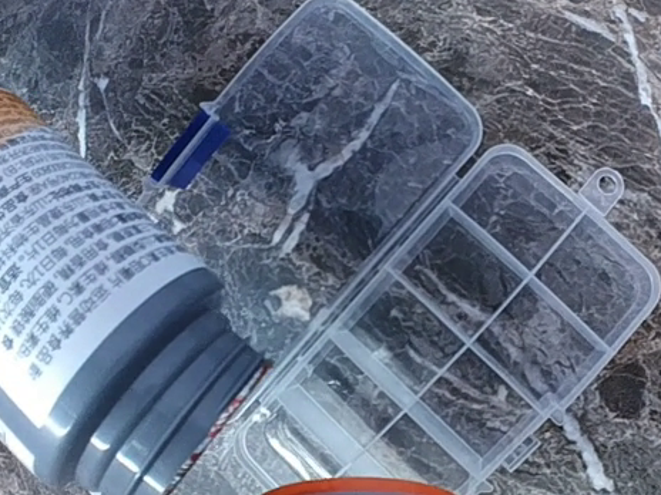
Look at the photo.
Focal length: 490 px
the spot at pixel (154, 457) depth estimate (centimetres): 6.7
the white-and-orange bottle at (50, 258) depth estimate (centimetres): 6.6
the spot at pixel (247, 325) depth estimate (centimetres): 16.7
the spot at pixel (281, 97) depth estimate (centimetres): 17.4
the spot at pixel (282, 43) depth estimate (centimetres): 17.8
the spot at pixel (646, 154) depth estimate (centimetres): 13.1
